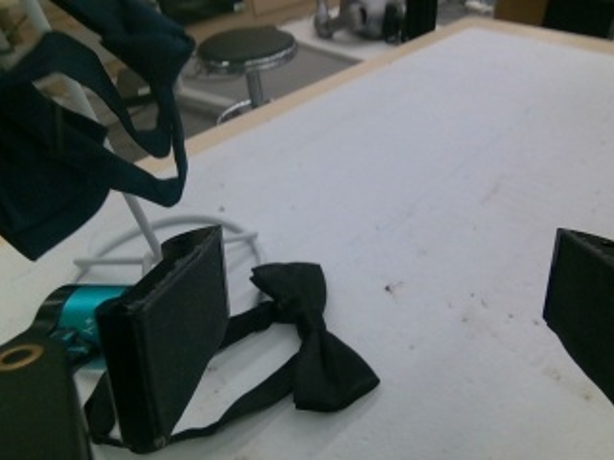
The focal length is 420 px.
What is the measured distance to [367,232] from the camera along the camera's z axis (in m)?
0.30

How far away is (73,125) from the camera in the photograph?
0.14 m

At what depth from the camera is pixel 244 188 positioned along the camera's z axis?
362 mm

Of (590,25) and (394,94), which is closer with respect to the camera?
(394,94)

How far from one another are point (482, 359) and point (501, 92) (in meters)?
0.34

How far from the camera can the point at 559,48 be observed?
53.1 cm

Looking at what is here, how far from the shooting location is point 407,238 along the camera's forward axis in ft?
0.97

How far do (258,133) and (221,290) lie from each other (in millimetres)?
356

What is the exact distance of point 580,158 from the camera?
344 millimetres

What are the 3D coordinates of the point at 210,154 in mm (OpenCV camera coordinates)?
(-92, -73, 410)

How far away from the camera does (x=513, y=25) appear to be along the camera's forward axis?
2.136ft

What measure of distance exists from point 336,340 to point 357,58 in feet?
7.13

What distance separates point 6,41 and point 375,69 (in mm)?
1397

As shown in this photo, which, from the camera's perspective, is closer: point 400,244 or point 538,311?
point 538,311

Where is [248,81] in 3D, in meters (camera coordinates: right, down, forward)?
(-0.183, -0.474, 1.347)

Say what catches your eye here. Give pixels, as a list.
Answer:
- hanging tie (29, 156)

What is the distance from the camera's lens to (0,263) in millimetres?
324
